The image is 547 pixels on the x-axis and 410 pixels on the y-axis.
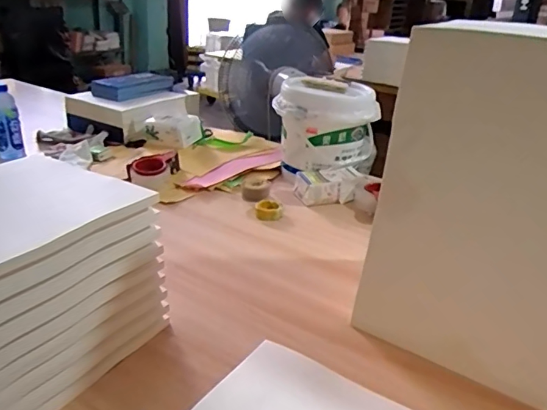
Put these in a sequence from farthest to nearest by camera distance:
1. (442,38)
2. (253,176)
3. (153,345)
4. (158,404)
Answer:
(253,176)
(153,345)
(158,404)
(442,38)

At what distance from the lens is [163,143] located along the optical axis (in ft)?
4.439

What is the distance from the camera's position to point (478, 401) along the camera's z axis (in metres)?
0.671

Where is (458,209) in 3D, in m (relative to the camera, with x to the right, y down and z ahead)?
(0.254, 0.007, 0.654)

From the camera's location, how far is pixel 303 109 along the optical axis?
1150 millimetres

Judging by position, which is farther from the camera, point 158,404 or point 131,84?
point 131,84

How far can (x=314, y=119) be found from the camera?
114.3 centimetres

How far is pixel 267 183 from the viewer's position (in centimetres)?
121.2

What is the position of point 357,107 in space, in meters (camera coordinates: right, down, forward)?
(0.207, -0.241, 1.182)

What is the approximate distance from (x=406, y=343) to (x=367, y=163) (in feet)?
1.977

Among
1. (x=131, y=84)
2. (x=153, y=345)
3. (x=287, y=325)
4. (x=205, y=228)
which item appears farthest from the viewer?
(x=131, y=84)

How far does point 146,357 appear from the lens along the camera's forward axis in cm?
67.6

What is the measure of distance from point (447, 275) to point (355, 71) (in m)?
2.277

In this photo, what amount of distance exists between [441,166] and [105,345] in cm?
50.6

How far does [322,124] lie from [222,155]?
1.051 feet

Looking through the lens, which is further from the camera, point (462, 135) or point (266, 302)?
point (266, 302)

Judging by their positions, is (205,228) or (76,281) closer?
(76,281)

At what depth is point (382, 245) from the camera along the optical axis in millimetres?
709

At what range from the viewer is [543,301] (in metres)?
0.642

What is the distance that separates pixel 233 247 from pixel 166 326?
269 mm

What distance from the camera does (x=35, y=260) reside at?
0.516 meters

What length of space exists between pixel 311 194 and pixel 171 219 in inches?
13.60

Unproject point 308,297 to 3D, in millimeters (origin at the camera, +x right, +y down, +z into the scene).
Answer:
(61, 163, 838)
